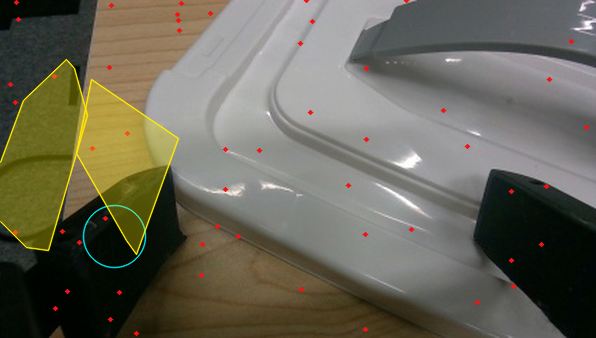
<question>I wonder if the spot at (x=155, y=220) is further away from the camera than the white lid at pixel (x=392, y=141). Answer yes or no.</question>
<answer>No.</answer>
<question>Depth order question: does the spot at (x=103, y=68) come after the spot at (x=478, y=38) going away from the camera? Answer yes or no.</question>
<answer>Yes.</answer>
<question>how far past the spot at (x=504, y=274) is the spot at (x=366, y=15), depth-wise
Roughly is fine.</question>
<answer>0.06 metres.</answer>
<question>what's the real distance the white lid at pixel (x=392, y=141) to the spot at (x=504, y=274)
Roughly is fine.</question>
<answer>0.05 metres.</answer>
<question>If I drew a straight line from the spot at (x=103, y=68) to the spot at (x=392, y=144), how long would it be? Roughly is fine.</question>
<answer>0.13 metres.</answer>
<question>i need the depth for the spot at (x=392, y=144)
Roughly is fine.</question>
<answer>0.11 metres.</answer>
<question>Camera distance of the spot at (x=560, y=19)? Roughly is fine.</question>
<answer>0.08 metres.</answer>
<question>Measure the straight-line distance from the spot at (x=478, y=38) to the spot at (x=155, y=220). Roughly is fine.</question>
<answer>0.11 metres.</answer>
